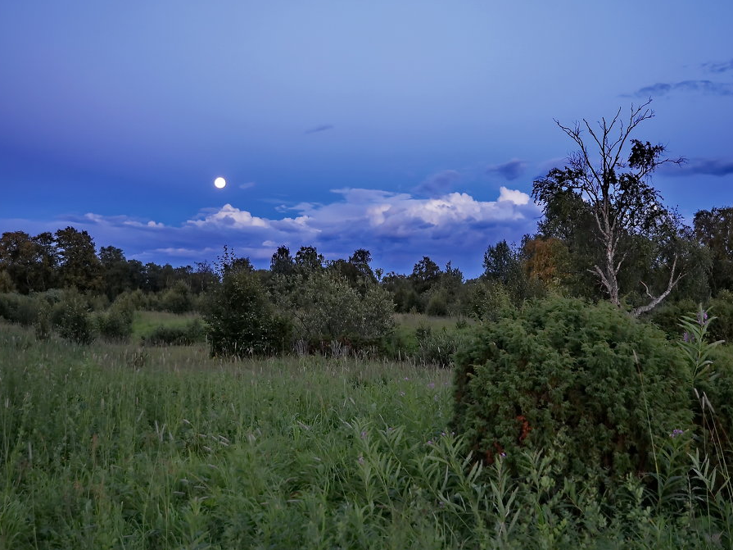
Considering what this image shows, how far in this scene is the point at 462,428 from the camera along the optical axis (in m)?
3.73

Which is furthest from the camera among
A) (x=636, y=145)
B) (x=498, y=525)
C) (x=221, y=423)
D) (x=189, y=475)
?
(x=636, y=145)

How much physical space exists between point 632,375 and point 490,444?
0.98 metres

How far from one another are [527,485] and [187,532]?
206cm

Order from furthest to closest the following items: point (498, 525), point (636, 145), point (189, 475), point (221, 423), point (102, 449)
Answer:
point (636, 145) > point (221, 423) > point (102, 449) > point (189, 475) > point (498, 525)

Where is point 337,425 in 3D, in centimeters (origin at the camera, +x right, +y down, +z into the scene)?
(-28, 150, 570)

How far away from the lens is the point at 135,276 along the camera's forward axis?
53382 mm

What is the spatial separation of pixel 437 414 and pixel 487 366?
1515 mm

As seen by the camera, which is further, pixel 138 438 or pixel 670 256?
pixel 670 256

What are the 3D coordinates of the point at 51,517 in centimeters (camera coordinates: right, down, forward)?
(-207, 160, 384)

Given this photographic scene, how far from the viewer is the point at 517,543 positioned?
7.00 ft

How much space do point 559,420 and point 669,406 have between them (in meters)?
0.72

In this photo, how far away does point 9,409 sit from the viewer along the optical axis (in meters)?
5.81

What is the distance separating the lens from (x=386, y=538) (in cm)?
287

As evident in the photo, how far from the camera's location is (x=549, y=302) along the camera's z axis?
13.9ft

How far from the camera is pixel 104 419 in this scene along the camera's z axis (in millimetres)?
6061

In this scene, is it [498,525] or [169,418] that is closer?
[498,525]

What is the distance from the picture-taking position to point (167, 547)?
305 cm

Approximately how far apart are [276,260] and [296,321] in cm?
2500

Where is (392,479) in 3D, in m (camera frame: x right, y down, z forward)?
(0.16, 1.24, 3.42)

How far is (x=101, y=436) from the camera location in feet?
17.7

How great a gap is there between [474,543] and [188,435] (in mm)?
3623
